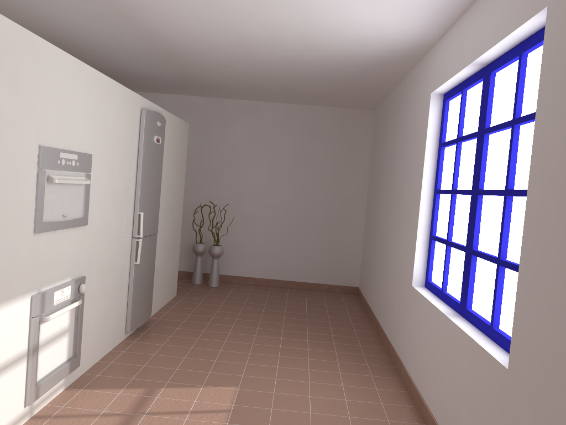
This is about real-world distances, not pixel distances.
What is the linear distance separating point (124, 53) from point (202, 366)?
2.99 m

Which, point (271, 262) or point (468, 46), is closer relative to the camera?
point (468, 46)

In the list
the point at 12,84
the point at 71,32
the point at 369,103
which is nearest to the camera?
the point at 12,84

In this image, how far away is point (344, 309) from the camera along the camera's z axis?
5779 millimetres

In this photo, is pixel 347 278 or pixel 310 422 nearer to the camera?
pixel 310 422

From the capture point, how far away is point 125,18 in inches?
142

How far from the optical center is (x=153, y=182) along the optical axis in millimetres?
4260

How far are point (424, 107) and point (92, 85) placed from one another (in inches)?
93.9

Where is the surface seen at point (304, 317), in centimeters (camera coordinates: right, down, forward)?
(23, 112, 523)

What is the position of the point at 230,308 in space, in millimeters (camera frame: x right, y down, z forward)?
(-576, 1047, 5352)

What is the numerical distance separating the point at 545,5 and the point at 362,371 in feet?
9.18

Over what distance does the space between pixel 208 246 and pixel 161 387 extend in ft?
11.9

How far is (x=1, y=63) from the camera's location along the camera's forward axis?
7.05 ft

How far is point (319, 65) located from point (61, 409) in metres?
3.39

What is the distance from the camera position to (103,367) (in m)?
3.44

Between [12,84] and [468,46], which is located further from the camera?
[468,46]

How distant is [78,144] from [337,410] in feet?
7.49

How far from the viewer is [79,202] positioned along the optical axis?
3.01 meters

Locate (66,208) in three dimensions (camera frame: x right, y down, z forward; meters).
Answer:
(-1.26, -0.02, 2.84)

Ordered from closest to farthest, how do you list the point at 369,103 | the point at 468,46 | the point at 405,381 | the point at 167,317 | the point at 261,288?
the point at 468,46
the point at 405,381
the point at 167,317
the point at 369,103
the point at 261,288

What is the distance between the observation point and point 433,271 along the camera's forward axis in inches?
144

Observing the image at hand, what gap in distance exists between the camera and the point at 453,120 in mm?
3607

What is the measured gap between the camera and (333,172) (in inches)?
261
